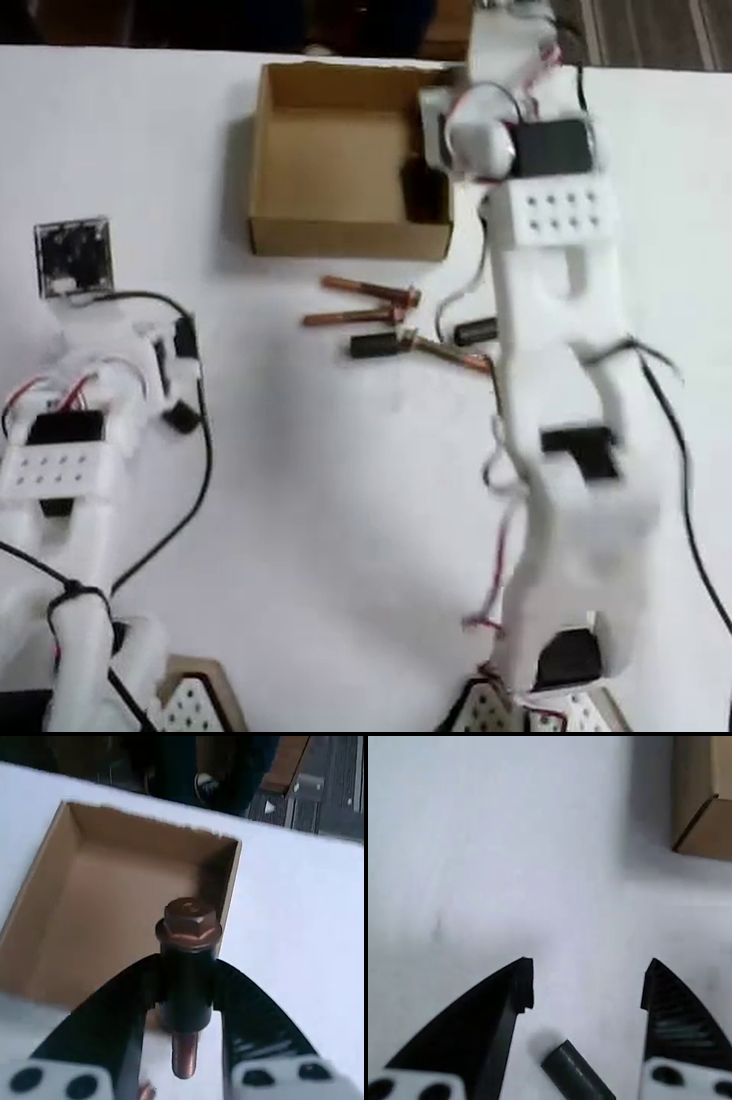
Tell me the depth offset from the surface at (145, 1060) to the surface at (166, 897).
1.9 inches

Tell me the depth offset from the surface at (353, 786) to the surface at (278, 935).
-37.6 inches

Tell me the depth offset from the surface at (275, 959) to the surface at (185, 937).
-6.8 inches

